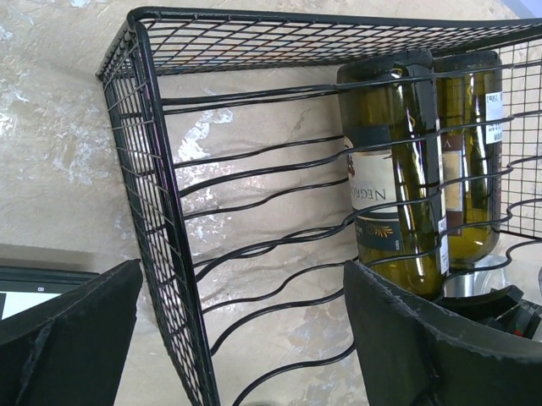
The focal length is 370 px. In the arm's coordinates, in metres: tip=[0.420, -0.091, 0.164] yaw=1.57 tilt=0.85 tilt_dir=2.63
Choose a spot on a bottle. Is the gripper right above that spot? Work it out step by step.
Bottle: at (389, 113)
Where the gripper would land: (153, 215)
Error right in the picture ≈ 0.170 m
Error up in the picture ≈ 0.081 m
Picture right, in the arm's axes = (cos(yaw), sin(yaw)) = (cos(1.57), sin(1.57)) = (0.001, 1.000)
Picture up, in the arm's axes = (-sin(yaw), cos(yaw)) = (-1.000, 0.001)
Move = error right × picture right + error up × picture up = 0.170 × (0.001, 1.000) + 0.081 × (-1.000, 0.001) = (-0.081, 0.170) m
Goal = tip + move = (0.420, -0.091) + (-0.081, 0.170) = (0.339, 0.079) m
Length of the move = √((-0.081)² + 0.170²) = 0.188 m
Lined up (within 0.02 m)? 0.188 ≥ 0.02, so no
